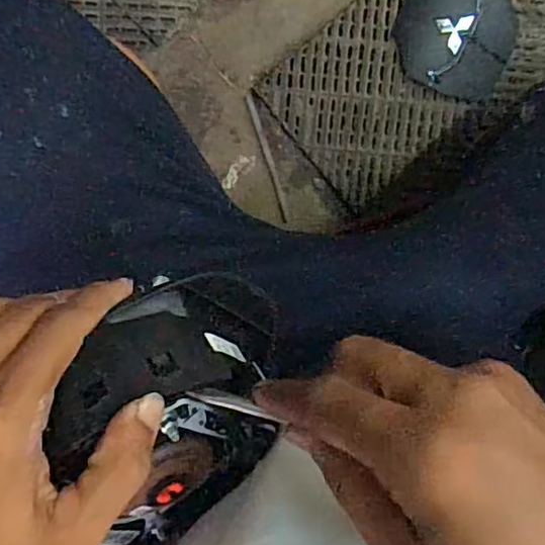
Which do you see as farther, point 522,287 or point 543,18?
point 543,18

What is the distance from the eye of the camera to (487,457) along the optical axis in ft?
0.637

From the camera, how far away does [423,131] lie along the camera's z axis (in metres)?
0.695

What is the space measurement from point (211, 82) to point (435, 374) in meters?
0.561

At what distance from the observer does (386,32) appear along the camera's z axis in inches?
26.48

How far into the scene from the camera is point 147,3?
0.657 m

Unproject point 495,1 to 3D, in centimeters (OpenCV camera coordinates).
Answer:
(24.9, -30.2, 65.4)

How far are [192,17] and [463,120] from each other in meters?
0.331

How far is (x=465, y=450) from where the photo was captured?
0.633 ft

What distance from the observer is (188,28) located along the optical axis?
0.675 metres

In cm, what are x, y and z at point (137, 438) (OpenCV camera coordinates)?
(-5.5, 6.7, 25.4)

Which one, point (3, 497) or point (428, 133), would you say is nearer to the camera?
point (3, 497)

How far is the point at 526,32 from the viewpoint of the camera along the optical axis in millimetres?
673

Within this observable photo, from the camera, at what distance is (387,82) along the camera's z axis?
68.4 cm

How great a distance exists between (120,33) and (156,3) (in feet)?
0.170

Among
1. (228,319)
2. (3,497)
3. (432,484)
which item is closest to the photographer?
(432,484)

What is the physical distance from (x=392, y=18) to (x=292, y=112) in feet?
0.507

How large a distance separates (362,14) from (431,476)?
59.4 cm

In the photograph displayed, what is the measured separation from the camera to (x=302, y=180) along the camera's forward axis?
71.3 cm

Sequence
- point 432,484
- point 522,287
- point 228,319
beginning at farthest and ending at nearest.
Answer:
point 522,287 → point 228,319 → point 432,484

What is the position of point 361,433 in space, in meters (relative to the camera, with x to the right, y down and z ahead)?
(0.030, 0.054, 0.209)

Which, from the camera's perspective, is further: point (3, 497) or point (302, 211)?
point (302, 211)

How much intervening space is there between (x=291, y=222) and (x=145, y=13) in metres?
0.288
